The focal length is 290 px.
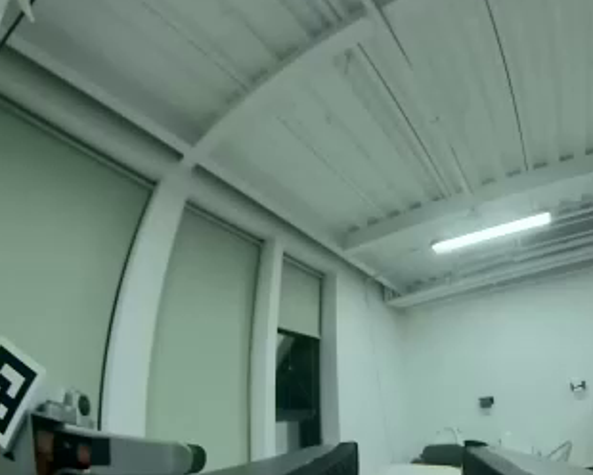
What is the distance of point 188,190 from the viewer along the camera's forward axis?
230.0 cm

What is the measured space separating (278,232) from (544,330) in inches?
126.31

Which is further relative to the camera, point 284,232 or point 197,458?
point 284,232

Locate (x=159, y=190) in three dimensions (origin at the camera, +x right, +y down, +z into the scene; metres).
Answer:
(-0.948, -0.333, 2.137)

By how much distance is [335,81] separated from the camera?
1.826 m

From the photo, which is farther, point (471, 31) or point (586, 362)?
point (586, 362)

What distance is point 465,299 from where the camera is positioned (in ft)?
11.115

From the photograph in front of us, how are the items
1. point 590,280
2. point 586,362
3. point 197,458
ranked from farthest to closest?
point 590,280
point 586,362
point 197,458

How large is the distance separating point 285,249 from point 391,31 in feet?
6.648

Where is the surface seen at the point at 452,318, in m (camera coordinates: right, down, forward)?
(2.045, 1.071, 3.409)

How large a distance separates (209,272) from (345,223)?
139.4 centimetres

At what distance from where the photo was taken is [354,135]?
2.143m

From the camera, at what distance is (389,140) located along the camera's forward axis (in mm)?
2124

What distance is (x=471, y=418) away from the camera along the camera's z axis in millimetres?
2635

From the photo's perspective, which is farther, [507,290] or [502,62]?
[507,290]

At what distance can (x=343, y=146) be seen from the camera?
88.56 inches

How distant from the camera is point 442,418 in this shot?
2.900 meters

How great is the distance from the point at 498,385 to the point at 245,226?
330.8 centimetres

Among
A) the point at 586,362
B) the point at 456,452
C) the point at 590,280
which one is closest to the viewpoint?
the point at 456,452

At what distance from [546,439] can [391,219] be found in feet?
10.151

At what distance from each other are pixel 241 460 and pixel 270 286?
1.390 meters

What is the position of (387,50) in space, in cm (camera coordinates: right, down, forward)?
(44.4, -112.5, 159.7)

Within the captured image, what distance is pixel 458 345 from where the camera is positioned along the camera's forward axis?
318.4 cm
